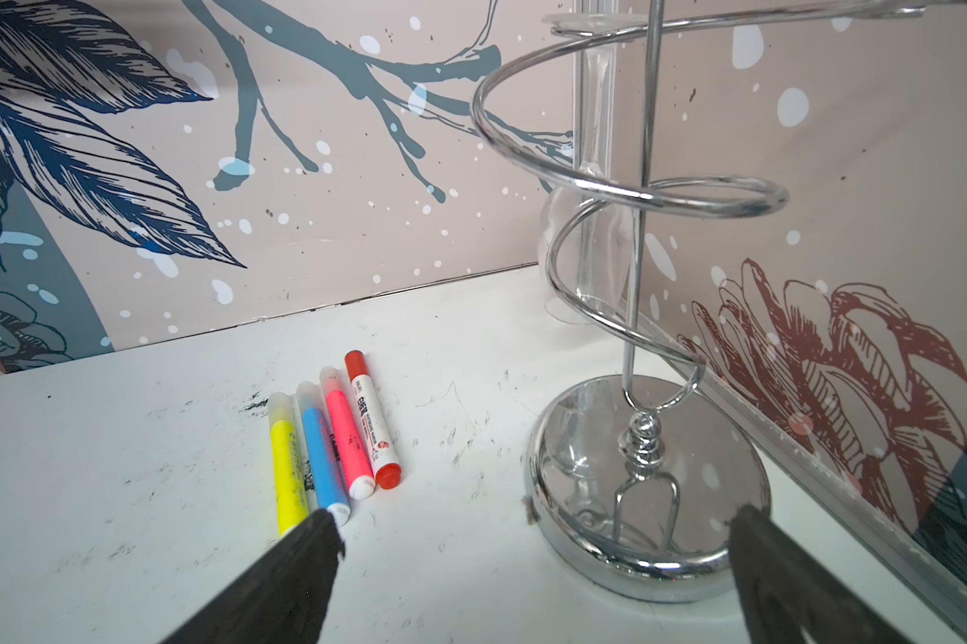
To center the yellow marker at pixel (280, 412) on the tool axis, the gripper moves 0.19 m to the left and 0.12 m down.
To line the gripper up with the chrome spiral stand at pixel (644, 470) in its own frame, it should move 0.07 m to the right and 0.11 m down.
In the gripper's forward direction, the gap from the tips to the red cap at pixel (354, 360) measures 0.23 m.
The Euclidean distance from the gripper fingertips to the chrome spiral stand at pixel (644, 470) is 0.17 m.
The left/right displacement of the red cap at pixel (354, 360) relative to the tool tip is 0.15 m to the left.
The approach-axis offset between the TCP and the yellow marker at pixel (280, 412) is 0.17 m.
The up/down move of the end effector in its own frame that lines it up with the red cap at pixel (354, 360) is 0.11 m down.
